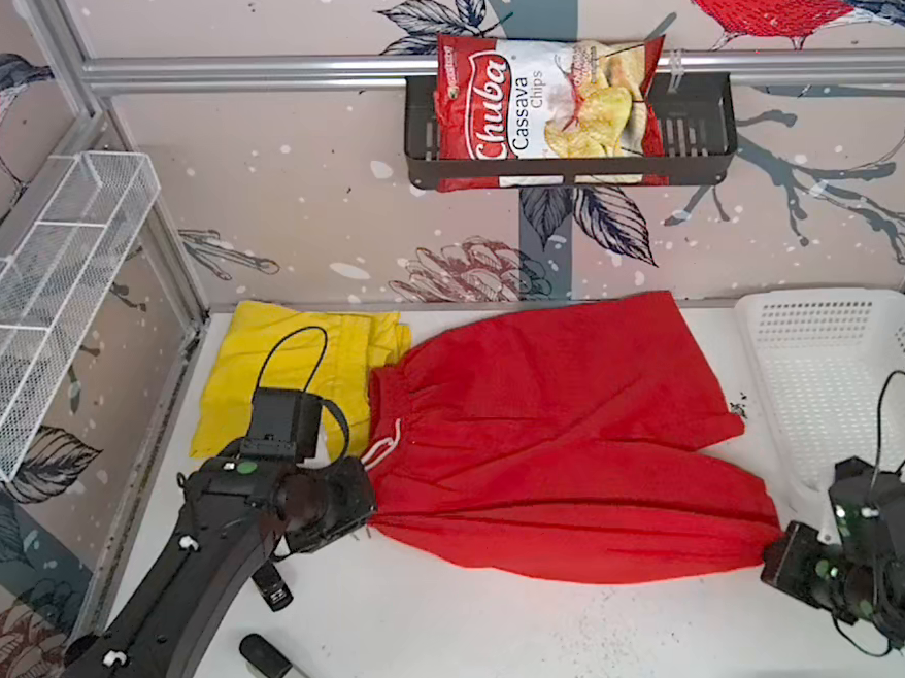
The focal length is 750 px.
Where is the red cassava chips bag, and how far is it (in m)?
(499, 100), 0.909 m
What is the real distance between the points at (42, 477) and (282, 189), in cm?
49.7
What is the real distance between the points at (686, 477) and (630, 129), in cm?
43.1
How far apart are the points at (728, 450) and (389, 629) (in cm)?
51.5
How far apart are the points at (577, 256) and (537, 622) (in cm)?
59.9
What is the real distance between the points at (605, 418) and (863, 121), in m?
0.554
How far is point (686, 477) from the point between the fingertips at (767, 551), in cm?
14.5
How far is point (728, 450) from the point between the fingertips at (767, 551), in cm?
26.1
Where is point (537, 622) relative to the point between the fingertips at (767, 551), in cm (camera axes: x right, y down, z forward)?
-24.5, 10.9, 9.6
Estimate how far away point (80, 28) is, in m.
0.932
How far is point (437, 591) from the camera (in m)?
0.912
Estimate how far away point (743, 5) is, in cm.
94.2
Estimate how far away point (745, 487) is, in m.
0.934
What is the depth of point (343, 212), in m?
1.153
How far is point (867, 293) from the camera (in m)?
1.121
